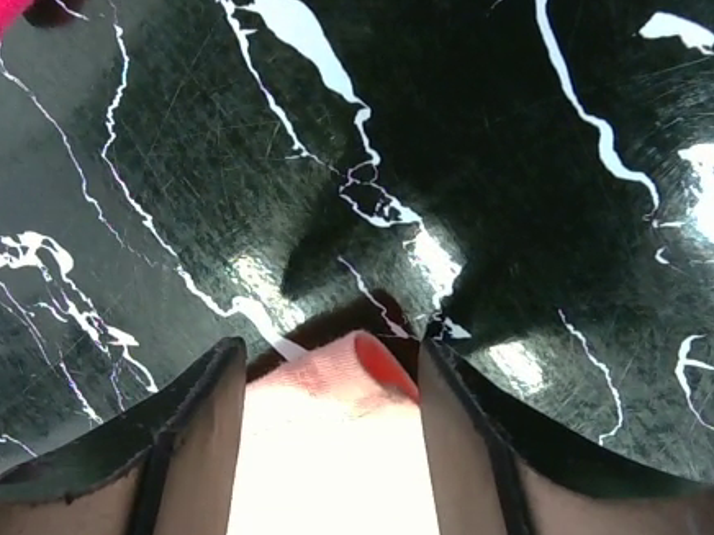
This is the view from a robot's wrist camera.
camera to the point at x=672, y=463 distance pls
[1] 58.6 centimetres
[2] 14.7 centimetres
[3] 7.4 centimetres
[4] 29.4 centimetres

2

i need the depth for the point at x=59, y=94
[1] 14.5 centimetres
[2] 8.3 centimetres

1

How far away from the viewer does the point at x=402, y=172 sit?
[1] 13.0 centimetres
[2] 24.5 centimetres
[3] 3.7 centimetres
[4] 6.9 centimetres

1

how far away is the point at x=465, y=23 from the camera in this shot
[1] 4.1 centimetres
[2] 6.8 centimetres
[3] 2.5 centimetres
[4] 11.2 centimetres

4

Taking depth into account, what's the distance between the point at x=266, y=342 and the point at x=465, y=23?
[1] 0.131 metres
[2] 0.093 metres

2

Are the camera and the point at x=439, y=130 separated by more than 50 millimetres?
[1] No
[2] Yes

2

